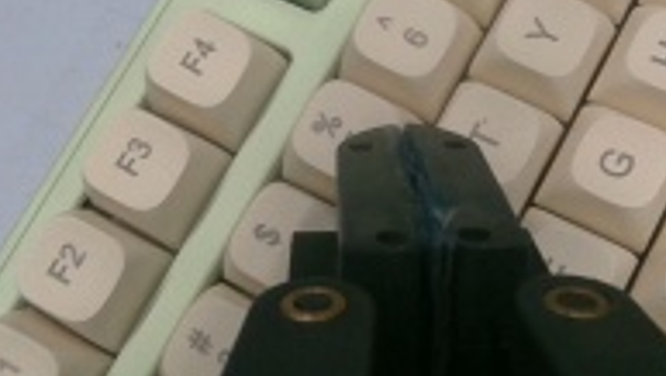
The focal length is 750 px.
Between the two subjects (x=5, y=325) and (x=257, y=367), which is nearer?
(x=257, y=367)

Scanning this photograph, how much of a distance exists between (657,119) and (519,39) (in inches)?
0.94

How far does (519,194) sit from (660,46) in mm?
31

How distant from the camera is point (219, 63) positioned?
0.120 m

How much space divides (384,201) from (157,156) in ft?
0.143

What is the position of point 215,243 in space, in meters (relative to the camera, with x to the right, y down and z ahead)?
(-0.018, 0.009, 0.118)

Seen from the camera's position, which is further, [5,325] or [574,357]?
[5,325]

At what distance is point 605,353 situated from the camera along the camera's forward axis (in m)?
0.068

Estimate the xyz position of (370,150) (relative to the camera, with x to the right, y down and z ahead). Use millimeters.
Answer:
(5, -5, 103)

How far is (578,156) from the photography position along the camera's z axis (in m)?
0.109

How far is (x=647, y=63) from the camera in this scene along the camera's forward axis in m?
0.111

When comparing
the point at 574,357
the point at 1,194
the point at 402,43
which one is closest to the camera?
the point at 574,357

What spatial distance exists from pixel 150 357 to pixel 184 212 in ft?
0.076

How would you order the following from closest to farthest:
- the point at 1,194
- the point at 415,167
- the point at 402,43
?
the point at 415,167
the point at 402,43
the point at 1,194

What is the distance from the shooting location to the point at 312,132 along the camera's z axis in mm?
115

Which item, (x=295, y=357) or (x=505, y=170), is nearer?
(x=295, y=357)

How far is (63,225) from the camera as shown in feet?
0.378

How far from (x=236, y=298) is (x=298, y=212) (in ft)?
0.051

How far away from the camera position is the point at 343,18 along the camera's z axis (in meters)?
0.127

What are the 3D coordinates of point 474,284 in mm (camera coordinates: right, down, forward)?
(16, 11, 81)

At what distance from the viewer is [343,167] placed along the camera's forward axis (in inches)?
3.80

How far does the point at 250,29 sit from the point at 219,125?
20 millimetres

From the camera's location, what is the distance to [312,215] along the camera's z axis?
0.364ft
